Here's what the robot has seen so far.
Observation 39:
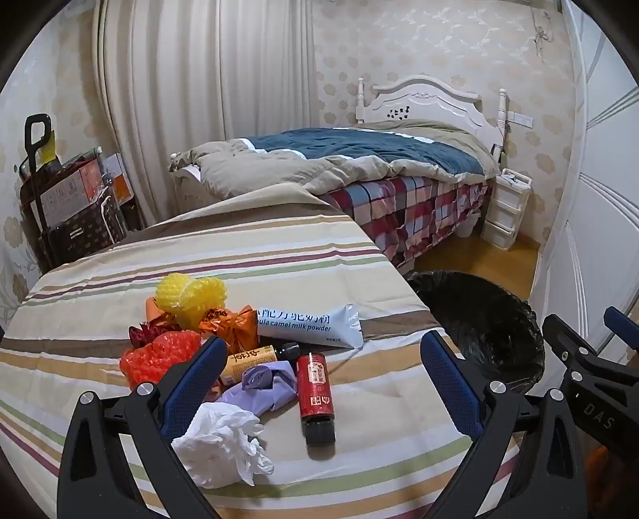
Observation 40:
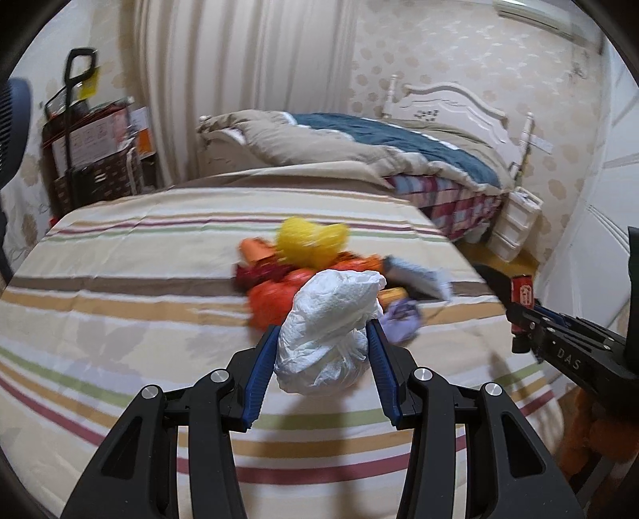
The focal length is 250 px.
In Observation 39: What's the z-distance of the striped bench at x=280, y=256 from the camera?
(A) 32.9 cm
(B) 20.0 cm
A
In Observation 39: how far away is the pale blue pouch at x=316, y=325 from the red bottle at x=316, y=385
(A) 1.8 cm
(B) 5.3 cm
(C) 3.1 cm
B
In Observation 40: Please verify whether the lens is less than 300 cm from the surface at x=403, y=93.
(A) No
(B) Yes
B
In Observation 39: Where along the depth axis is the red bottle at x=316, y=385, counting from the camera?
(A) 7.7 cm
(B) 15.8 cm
B
